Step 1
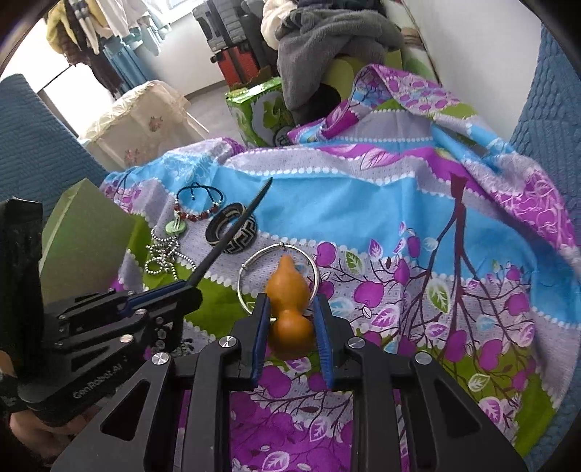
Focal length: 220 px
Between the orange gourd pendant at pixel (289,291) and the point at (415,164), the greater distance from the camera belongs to the point at (415,164).
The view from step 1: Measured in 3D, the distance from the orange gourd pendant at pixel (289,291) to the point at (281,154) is 17.4 centimeters.
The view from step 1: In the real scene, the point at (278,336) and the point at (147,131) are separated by 71.0 centimeters, point to point.
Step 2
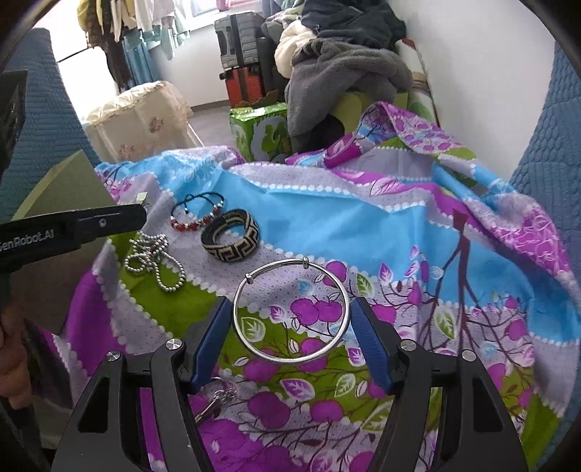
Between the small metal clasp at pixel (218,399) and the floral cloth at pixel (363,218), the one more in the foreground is the small metal clasp.
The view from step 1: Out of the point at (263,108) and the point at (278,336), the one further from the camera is the point at (263,108).
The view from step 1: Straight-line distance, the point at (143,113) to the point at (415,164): 72.2 centimeters.
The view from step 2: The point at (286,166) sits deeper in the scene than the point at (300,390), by 13.0 centimeters.
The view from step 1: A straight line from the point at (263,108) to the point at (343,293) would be 61.7 centimeters long.
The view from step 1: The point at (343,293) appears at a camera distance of 15.8 centimeters.
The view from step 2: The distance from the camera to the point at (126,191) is 26.5 centimeters.
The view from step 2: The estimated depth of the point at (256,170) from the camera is 25.0 centimeters.
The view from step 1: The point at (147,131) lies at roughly 52.0 centimeters from the camera.
